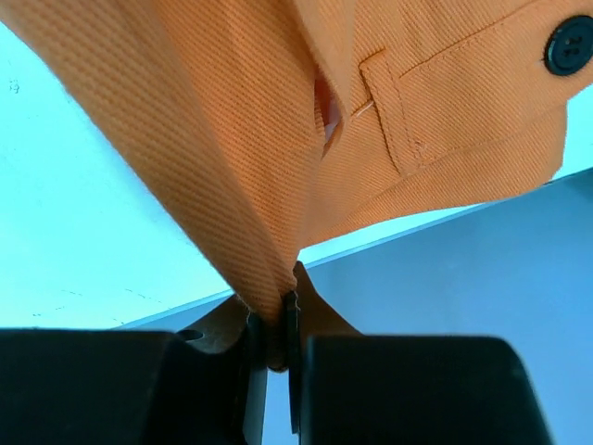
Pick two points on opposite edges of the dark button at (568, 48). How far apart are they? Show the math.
Physical size ≈ 2.1 cm
Edges: (568, 19), (568, 75)
Apparent size = 75 - 19 = 56 px
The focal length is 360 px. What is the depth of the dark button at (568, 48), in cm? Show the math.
Depth = focal length * physical size / apparent size = 360 * 2.1 / 56 = 13.5 cm
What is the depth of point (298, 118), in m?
0.116
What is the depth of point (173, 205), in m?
0.084
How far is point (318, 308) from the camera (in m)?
0.093
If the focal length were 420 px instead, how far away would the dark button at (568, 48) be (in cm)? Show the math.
Depth = focal length * physical size / apparent size = 420 * 2.1 / 56 = 15.8 cm
